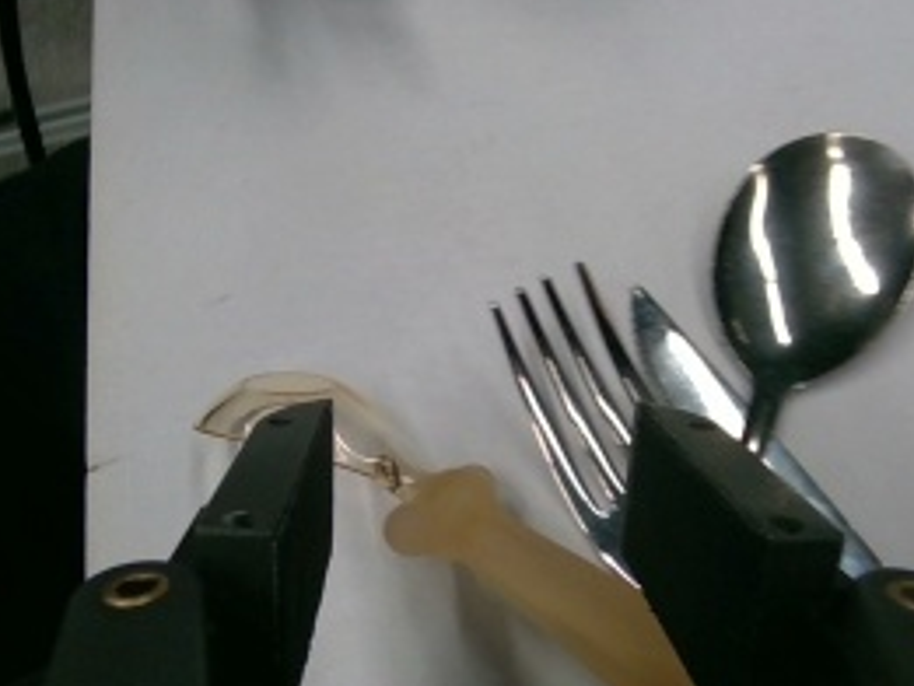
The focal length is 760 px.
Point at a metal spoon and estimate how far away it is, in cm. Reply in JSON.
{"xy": [814, 229], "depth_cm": 14.5}
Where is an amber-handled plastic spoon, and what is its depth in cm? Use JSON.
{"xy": [541, 575], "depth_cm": 12.8}
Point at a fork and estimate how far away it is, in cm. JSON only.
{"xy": [565, 404], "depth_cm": 14.7}
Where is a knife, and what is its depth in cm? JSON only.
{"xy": [695, 393], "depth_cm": 14.4}
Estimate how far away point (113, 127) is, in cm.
20.2
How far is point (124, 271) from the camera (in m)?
0.178
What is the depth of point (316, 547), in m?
0.088
